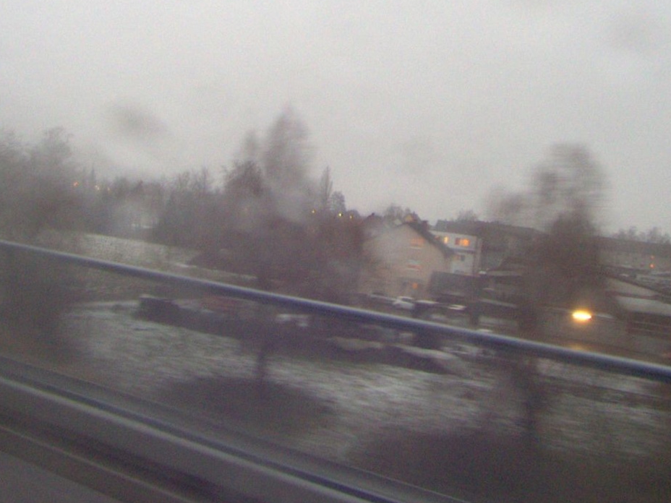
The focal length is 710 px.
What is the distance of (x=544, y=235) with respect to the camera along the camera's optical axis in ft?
124

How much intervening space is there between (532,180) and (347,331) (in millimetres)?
32733

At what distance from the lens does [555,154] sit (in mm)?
35215

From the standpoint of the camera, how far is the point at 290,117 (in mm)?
40340

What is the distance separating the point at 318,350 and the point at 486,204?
33721 millimetres

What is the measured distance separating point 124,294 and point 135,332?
252mm

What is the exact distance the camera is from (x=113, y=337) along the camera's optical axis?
446 cm

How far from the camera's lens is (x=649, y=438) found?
15184mm

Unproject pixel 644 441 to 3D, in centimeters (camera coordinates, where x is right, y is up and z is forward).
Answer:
(644, -384, 1524)

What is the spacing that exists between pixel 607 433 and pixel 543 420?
1.31 m

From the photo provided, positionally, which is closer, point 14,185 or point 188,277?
point 188,277

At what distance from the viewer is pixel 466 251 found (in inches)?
1458

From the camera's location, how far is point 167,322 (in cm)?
417

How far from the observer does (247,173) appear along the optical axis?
4037cm

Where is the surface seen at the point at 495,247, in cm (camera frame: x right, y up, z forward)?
(793, 19, 3591)

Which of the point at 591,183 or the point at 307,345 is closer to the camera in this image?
the point at 307,345

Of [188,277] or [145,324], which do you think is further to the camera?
[145,324]

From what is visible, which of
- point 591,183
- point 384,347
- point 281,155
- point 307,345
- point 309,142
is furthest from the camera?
point 309,142

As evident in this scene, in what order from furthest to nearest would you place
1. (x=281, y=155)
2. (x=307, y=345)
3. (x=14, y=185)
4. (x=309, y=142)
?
1. (x=309, y=142)
2. (x=281, y=155)
3. (x=14, y=185)
4. (x=307, y=345)

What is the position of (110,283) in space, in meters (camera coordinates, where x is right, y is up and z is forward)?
(-1.41, -0.19, 4.40)

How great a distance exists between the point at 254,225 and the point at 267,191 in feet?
6.16

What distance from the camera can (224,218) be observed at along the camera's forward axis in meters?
39.6

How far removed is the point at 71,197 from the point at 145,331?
43.7m
